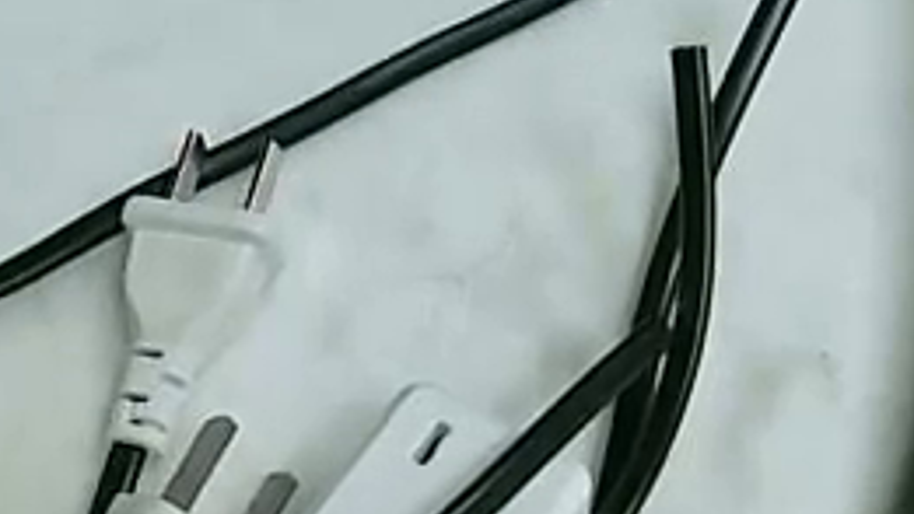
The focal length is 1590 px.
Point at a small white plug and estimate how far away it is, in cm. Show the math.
Pixel: (201, 260)
Edges: (123, 289), (267, 297)
Apparent size = sqrt((267 - 123)**2 + (297 - 289)**2) = 144 px
Real size ~ 2.2 cm
Distance from the camera = focal length * real size / apparent size = 1590 * 2.2 / 144 = 24.3 cm
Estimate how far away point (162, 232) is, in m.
0.246
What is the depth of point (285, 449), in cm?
22.7
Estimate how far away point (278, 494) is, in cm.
22.1
